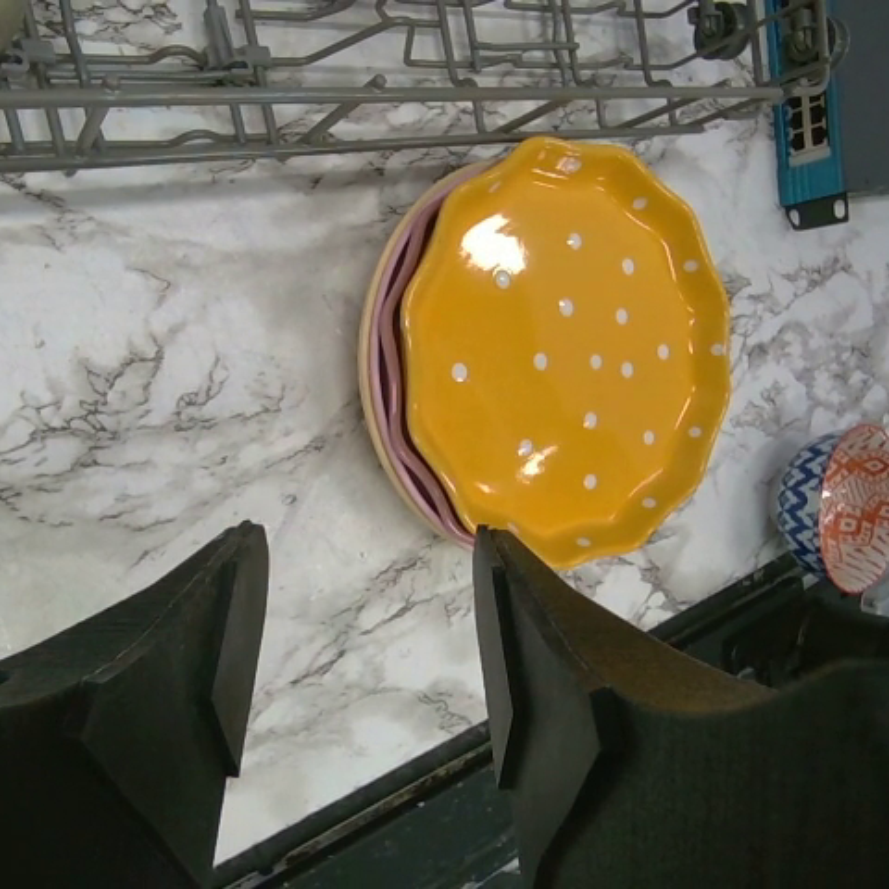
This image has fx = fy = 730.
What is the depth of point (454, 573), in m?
0.381
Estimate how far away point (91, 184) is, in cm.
27.5
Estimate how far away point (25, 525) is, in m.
0.269
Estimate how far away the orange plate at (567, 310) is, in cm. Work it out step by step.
True size ≈ 19.2 cm
Edge pixels: (565, 143), (565, 565)
Size in pixels = 565 − 143 = 422 px
Depth = focal length × true size / size in pixels = 730 × 19.2 / 422 = 33.2 cm
